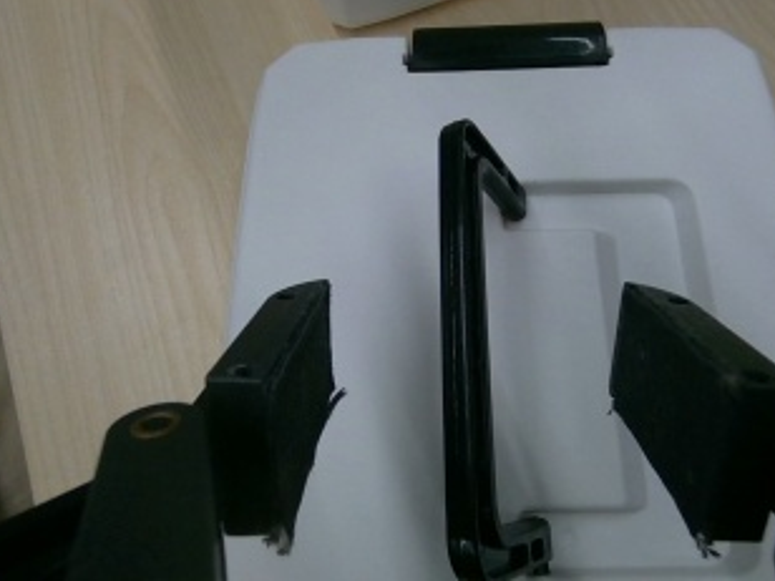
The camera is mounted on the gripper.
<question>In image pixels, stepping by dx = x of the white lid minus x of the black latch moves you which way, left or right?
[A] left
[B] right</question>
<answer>A</answer>
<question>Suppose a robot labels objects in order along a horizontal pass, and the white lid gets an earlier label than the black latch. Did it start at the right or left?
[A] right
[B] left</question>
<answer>B</answer>
